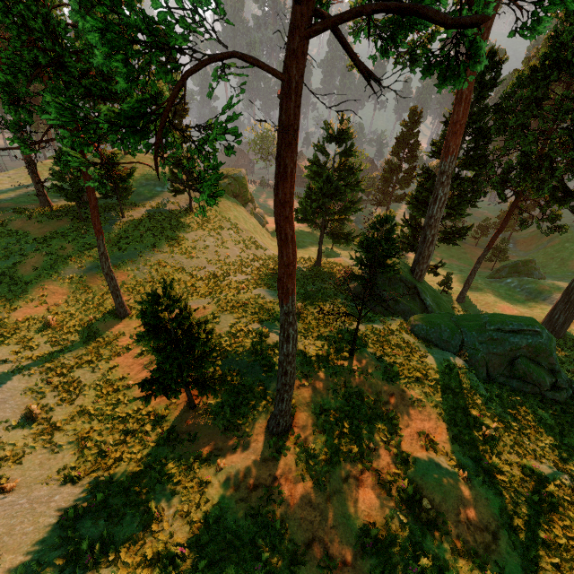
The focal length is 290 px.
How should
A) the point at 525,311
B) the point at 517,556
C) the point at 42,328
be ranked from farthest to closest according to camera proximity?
the point at 525,311 → the point at 42,328 → the point at 517,556

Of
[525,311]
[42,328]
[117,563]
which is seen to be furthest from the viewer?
[525,311]

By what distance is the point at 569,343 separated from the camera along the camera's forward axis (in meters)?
27.8

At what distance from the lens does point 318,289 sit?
24922 millimetres

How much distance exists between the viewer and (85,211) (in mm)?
29281

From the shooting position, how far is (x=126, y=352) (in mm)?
17328

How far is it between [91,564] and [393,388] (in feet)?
36.9

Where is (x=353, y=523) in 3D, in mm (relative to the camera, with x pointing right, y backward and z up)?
(1966, -8445, -6954)

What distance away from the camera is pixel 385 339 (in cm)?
1653

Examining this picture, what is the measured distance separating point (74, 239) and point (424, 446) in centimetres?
2918

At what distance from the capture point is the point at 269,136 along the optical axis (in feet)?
240

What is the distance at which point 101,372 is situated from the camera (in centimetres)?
1577

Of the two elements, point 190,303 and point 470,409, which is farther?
point 190,303

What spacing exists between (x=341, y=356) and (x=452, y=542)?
750 centimetres

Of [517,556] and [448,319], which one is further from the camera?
[448,319]

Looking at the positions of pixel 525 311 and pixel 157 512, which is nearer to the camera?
pixel 157 512

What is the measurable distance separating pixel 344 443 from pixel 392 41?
12.4m

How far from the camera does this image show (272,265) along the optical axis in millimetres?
34656

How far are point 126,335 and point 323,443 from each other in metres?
14.7

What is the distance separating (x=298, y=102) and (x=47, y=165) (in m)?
64.3

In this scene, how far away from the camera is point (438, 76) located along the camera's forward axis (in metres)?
5.90

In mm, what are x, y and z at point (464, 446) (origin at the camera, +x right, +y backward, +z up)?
(6852, -11102, -6158)

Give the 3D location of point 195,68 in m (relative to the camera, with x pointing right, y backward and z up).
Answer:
(-1.62, -5.04, 3.84)
